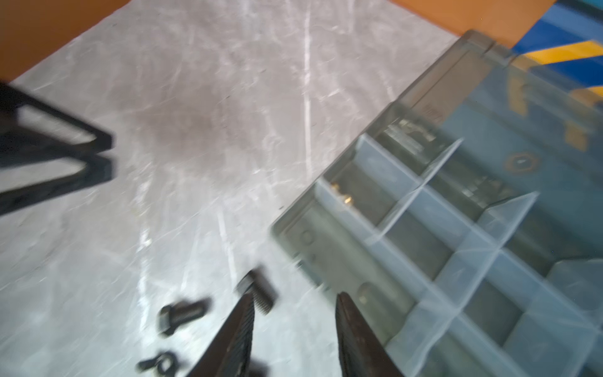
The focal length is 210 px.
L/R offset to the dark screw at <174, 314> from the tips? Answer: Left 11.8 cm.
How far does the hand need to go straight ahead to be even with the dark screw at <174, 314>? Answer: 7.3 cm.
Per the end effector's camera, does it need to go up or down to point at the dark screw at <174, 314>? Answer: Down.
